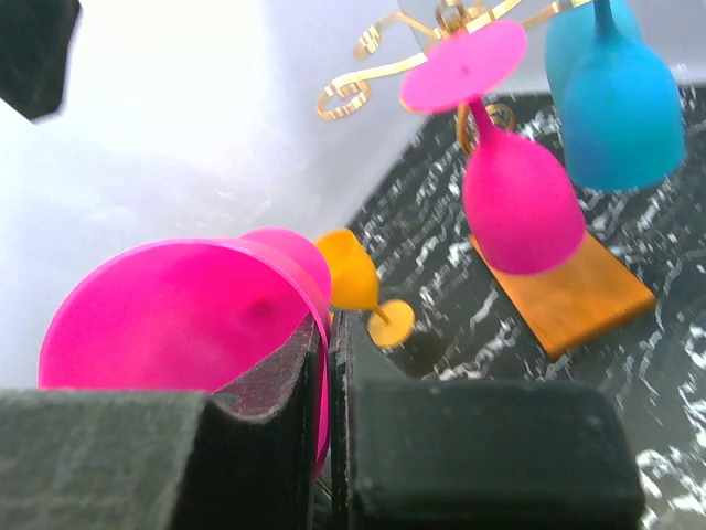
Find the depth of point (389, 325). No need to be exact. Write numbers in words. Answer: twenty-four inches
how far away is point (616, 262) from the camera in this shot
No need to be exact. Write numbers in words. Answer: nineteen inches
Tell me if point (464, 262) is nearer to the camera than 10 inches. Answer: no
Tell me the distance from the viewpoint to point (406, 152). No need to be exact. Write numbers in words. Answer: thirty-four inches
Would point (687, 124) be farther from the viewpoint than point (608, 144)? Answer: yes
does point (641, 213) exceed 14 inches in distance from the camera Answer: yes
